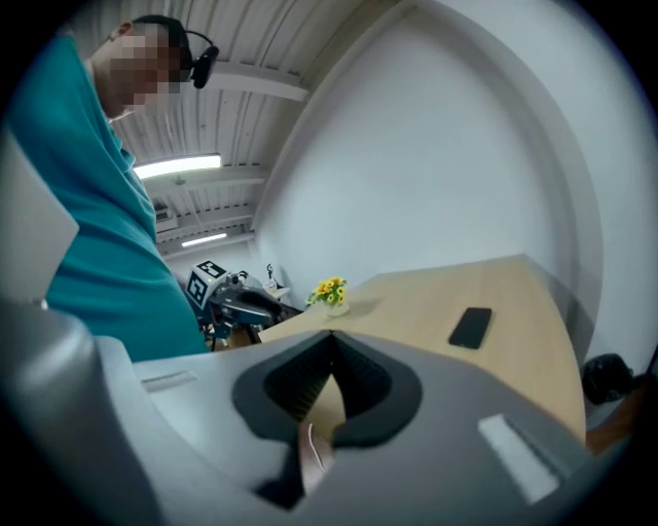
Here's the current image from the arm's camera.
less depth (the flowers at pixel column 329, row 292 vs point column 385, row 238) - the flowers at pixel column 329, row 292
camera-to-point column 209, row 205 distance - 3.17m
farther from viewpoint point column 280, row 172 vs point column 214, row 188 - point column 214, row 188
closer to viewer point column 240, row 207 vs point column 319, row 323 - point column 319, row 323
distance the flowers at pixel column 329, row 292 to point column 214, row 188 - 3.52m
camera depth of point column 385, row 142 - 0.90m
